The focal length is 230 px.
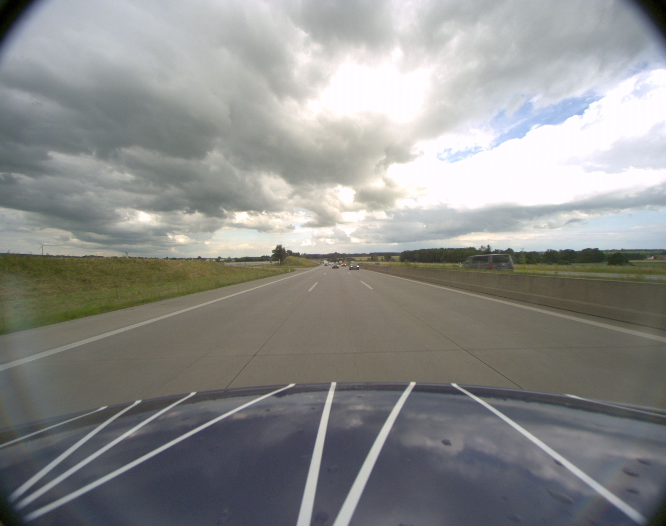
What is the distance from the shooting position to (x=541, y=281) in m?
7.44

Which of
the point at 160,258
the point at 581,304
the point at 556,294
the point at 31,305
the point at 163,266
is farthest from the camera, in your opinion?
the point at 160,258

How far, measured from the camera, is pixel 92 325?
23.1ft

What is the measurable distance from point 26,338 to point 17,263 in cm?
3101

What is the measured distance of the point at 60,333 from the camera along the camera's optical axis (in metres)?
6.32

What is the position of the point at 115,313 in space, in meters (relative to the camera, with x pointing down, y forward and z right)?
(1.79, 8.70, -8.13)

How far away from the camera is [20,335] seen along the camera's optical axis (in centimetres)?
607

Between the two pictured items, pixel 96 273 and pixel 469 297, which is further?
pixel 96 273

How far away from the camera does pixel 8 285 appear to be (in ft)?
67.6

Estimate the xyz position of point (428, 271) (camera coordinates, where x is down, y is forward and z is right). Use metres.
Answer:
(0.43, 16.61, 6.68)

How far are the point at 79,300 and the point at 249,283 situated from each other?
14402mm

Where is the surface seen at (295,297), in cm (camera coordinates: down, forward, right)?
(157, 1165, -192)

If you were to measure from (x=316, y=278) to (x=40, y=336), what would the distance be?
19.3 metres

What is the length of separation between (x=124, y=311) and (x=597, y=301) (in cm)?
1502

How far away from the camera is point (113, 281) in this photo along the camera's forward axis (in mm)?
29767

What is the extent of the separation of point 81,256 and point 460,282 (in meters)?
47.4

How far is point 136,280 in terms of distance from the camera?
3301cm

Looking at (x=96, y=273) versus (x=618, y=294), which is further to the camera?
(x=96, y=273)

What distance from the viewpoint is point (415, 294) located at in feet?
36.1

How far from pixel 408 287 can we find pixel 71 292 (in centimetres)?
3289

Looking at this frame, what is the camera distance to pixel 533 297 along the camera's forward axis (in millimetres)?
7668

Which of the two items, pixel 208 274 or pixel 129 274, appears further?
pixel 208 274

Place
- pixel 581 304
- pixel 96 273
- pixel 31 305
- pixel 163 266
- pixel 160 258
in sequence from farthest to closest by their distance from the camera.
pixel 160 258, pixel 163 266, pixel 96 273, pixel 31 305, pixel 581 304
